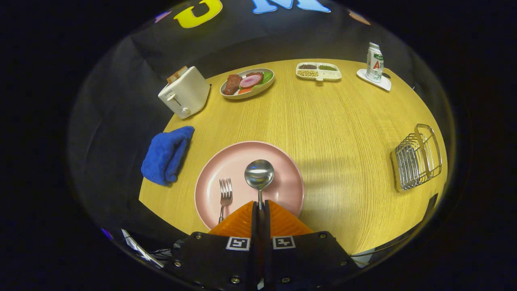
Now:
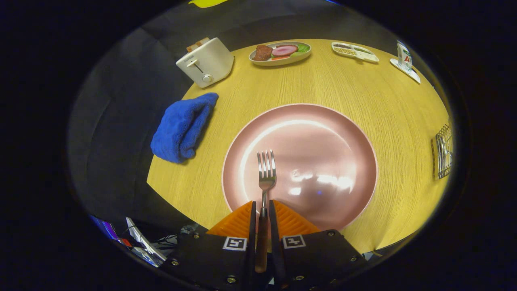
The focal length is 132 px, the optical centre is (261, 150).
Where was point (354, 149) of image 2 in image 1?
[289, 175]
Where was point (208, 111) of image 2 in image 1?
[185, 144]
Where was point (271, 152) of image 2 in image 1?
[229, 179]
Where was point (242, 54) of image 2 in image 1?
[218, 82]
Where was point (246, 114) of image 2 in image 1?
[213, 147]
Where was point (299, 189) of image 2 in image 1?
hidden
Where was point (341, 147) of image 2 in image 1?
[279, 174]
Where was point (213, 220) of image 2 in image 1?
[194, 229]
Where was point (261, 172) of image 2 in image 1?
[222, 193]
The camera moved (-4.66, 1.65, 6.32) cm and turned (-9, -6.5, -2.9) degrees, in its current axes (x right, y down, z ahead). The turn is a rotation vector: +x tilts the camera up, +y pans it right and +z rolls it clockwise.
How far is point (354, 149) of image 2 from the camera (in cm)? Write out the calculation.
Same point in image 1: (289, 175)
Lens distortion: too large to triangulate
Estimated depth ≈ 13.1 cm
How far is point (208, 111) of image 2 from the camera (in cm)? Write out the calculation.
Same point in image 1: (185, 144)
Lens distortion: too large to triangulate
Estimated depth ≈ 24.1 cm
